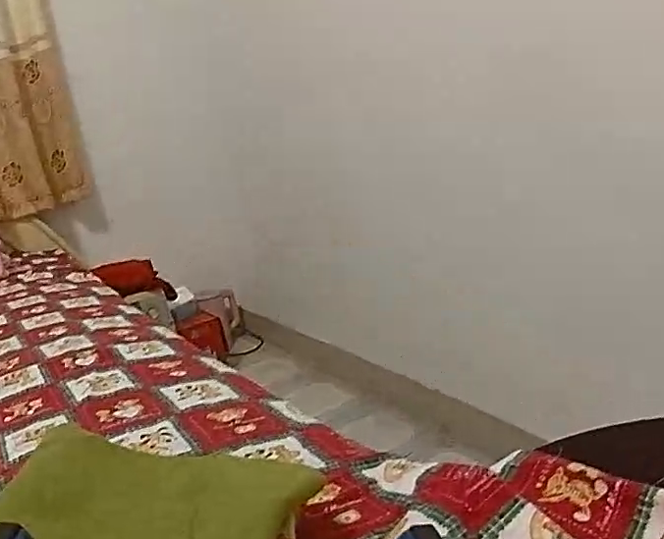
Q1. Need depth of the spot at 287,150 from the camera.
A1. 177.8 cm or so.

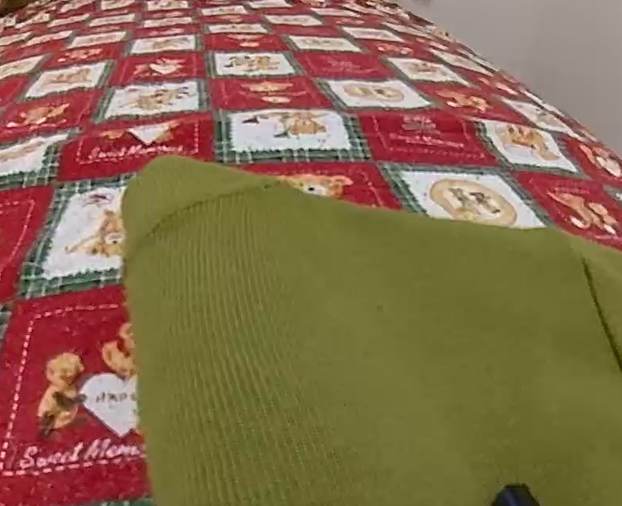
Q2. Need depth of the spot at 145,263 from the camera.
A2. 13.8 cm or so.

